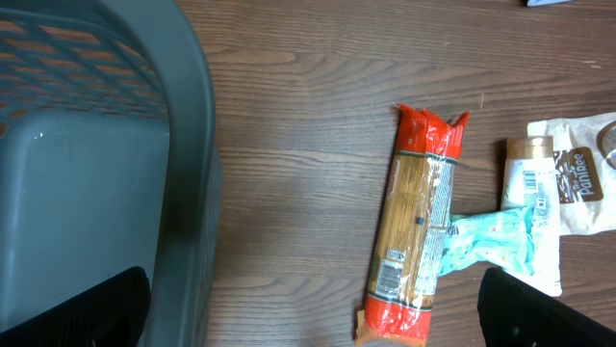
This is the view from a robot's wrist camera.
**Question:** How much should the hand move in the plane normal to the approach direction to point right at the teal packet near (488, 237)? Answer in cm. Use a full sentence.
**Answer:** The in-plane displacement from the gripper axis to the teal packet near (488, 237) amounts to 22.4 cm to the right and 16.9 cm down.

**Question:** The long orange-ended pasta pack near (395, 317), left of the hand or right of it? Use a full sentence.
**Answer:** With the gripper as reference, the long orange-ended pasta pack near (395, 317) sits to the right.

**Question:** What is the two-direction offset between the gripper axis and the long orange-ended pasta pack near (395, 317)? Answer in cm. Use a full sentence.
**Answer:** Aligning the claw with the long orange-ended pasta pack near (395, 317) in the gripper's frame takes 10.4 cm to the right and 24.8 cm down.

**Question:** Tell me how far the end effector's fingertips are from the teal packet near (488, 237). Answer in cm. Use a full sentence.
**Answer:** The gap from the gripper tips to the teal packet near (488, 237) is around 37.2 cm.

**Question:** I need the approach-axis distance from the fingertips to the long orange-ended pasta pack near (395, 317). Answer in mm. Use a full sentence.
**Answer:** For the fingertips to be even with the long orange-ended pasta pack near (395, 317), the arm must advance 191 mm.

